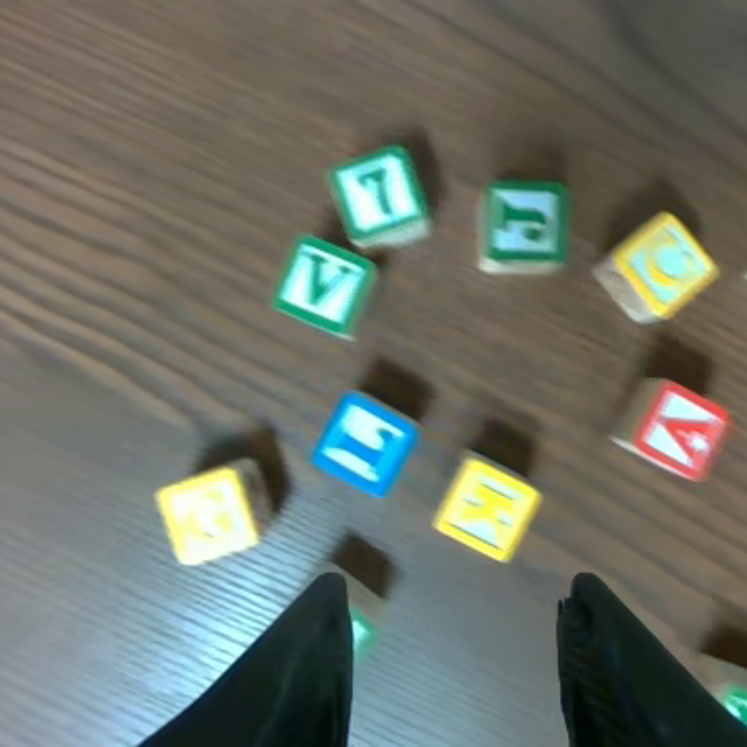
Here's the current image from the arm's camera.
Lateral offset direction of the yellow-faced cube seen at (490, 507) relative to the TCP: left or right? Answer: right
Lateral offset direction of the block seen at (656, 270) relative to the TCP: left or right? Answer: right
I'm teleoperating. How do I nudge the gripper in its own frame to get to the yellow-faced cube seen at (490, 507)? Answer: 1.5 cm right, 8.4 cm down, 13.5 cm forward
